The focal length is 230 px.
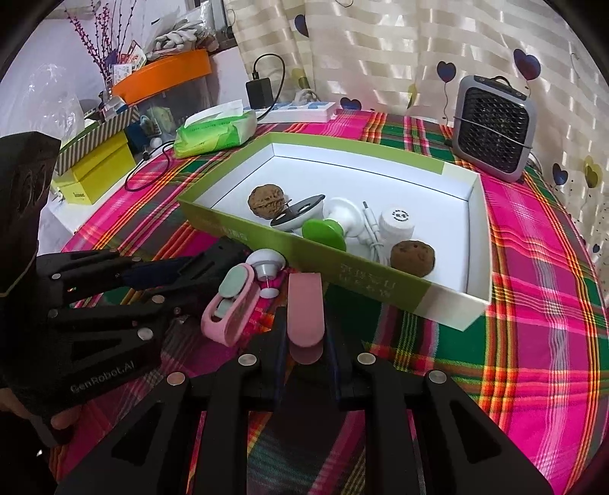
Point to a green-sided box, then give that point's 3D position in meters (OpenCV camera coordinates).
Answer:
[452, 300], at (0.078, 0.024, 0.103)

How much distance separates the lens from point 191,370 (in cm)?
12.0

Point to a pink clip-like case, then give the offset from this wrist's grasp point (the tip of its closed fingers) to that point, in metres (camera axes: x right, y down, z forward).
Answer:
[304,315], offset (0.000, -0.008, -0.021)

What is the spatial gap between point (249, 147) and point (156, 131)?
41.6cm

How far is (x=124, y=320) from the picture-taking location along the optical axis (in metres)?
0.08

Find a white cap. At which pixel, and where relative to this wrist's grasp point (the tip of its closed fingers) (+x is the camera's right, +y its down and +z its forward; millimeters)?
[396, 222], offset (65, -59, 27)

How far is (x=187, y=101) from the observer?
1.452 feet

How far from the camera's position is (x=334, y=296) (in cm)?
14.6

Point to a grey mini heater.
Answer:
(494, 125)

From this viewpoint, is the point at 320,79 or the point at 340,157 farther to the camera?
the point at 320,79

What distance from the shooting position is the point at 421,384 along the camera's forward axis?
0.06m

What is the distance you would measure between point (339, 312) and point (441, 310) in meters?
0.06

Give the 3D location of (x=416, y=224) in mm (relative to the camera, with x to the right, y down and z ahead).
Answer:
(95, -26, 179)

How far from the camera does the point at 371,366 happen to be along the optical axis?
0.238 ft

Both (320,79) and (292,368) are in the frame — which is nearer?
(292,368)

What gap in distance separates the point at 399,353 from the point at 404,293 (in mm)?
34

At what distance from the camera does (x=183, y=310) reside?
115 mm

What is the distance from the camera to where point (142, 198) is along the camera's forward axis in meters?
0.28

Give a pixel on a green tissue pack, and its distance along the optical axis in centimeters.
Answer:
(215, 131), 32.0 centimeters

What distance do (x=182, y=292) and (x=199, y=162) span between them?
0.895 feet

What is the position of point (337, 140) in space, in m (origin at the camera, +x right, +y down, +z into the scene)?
(0.036, -0.121, 0.225)

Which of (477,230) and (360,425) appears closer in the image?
(360,425)
